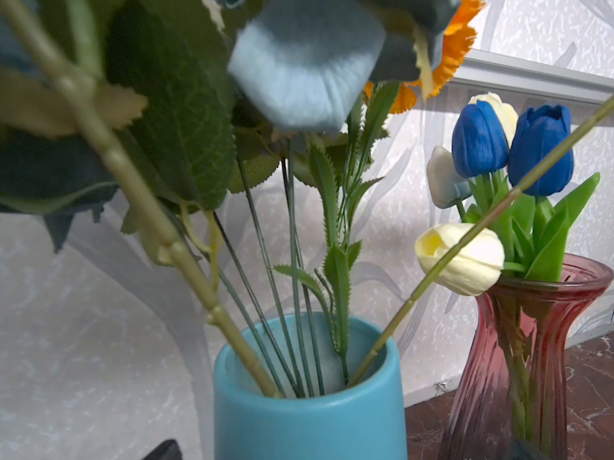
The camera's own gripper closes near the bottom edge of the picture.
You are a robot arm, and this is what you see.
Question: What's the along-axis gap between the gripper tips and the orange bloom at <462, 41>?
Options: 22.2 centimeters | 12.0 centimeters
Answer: 12.0 centimeters

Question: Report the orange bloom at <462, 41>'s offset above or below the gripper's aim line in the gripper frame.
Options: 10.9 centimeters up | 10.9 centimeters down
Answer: 10.9 centimeters up

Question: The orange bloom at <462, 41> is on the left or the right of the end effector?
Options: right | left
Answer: right

